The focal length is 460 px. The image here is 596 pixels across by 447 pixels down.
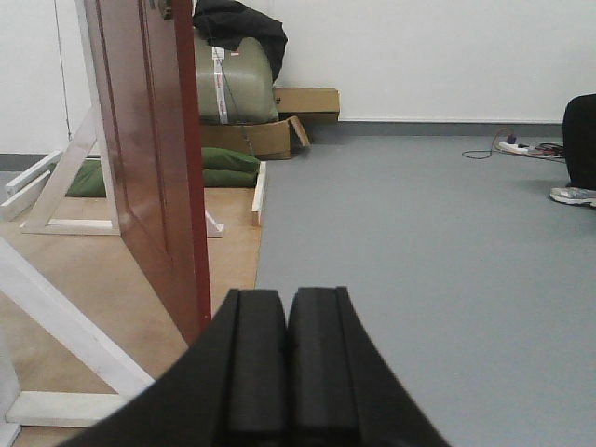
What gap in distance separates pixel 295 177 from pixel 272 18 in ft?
3.564

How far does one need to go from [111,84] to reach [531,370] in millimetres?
1583

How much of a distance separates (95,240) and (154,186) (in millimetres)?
782

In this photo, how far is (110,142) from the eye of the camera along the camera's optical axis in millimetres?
1767

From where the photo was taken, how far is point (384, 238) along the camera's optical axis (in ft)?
6.724

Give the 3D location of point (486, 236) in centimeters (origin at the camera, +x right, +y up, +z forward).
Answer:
(89.9, -14.6, 208.8)

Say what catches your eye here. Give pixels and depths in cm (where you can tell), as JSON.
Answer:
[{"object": "door", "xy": [148, 157], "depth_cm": 134.5}, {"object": "small brassy fitting", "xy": [165, 8]}]

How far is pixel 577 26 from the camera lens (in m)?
3.120

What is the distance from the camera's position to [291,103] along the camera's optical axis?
10.219 ft

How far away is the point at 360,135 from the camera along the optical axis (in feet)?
11.494

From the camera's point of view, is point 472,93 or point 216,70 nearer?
point 216,70

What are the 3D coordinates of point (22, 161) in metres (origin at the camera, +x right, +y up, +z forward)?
(-1.721, 0.275, 3.033)

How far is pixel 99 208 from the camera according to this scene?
2264 mm

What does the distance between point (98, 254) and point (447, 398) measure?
54.56 inches

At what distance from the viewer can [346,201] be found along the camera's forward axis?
2407mm

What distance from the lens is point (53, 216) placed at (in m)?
2.179

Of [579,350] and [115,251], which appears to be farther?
[115,251]

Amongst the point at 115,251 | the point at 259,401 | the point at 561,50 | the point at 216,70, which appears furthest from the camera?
the point at 561,50
